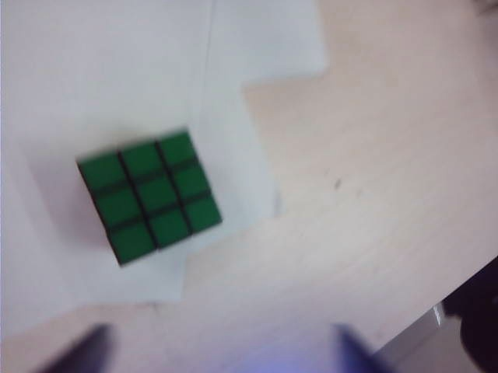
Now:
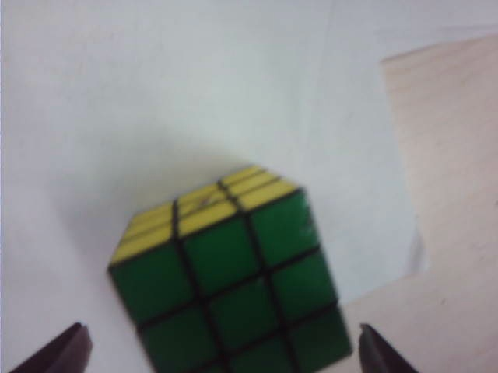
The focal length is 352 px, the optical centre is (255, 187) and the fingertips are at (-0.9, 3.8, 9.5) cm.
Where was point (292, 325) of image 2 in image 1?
[185, 202]
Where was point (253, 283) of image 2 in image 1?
[161, 176]
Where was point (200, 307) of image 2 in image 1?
[131, 187]
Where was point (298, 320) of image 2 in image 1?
[188, 199]
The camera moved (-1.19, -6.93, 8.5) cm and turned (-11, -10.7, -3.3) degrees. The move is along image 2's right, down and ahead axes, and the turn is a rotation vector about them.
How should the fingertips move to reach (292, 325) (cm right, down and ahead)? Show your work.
Same point in image 1: (185, 202)
Lens distortion: small
With the camera's turn undone = (185, 202) rotated by (11, 10.7, 3.3) degrees = (253, 132)
Disparity in y = 132 - 325 = -193 px
Pixels from centre = 132 - 187 = -55 px
Depth = (focal length * move down - pixels from centre * move ahead) / disparity = (352 * (-6.93) - (-55) * 8.5) / (-193) = (-2439.36 - (-467.5)) / (-193) = -1971.86 / (-193) = 10.2 cm
Right of the camera = (x - centre x) * depth / focal length = (292 - 255) * 10.2 / 352 = 1.1 cm
Down from the camera = (y - centre y) * depth / focal length = (325 - 187) * 10.2 / 352 = 4.0 cm
From the fingertips = (right, down, depth) - fingertips = (1.1, 4.0, 10.2) - (-0.9, 3.8, 9.5) = (2.0, 0.2, 0.7) cm
Between the fingers? maybe
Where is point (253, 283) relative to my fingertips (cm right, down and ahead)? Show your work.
Same point in image 1: (161, 176)
Lens distortion: small
With the camera's turn undone = (161, 176) rotated by (11, 10.7, 3.3) degrees = (230, 105)
Disparity in y = 105 - 283 = -178 px
Pixels from centre = 105 - 187 = -82 px
Depth = (focal length * move down - pixels from centre * move ahead) / disparity = (352 * (-6.93) - (-82) * 8.5) / (-178) = (-2439.36 - (-697)) / (-178) = -1742.36 / (-178) = 9.8 cm
Right of the camera = (x - centre x) * depth / focal length = (253 - 255) * 9.8 / 352 = -0.1 cm
Down from the camera = (y - centre y) * depth / focal length = (283 - 187) * 9.8 / 352 = 2.7 cm
From the fingertips = (right, down, depth) - fingertips = (-0.1, 2.7, 9.8) - (-0.9, 3.8, 9.5) = (0.8, -1.1, 0.3) cm
Between the fingers? maybe
